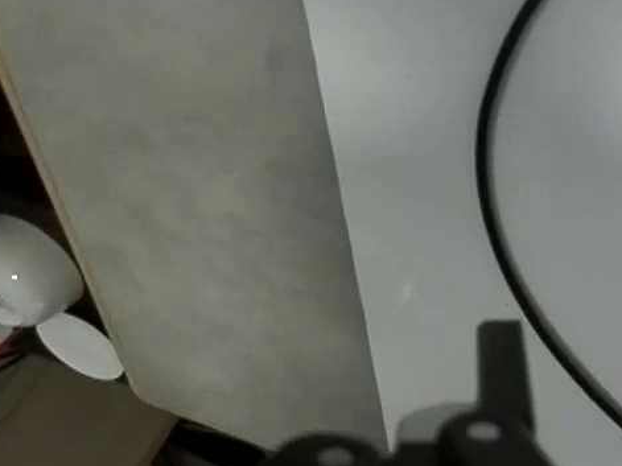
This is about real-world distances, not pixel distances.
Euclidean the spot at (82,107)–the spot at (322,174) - 0.116 m
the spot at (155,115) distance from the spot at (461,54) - 0.154 m
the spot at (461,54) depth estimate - 0.306 m
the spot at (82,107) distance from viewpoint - 0.438 m
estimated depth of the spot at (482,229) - 0.356 m
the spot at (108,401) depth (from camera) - 1.807 m
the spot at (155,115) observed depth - 0.414 m
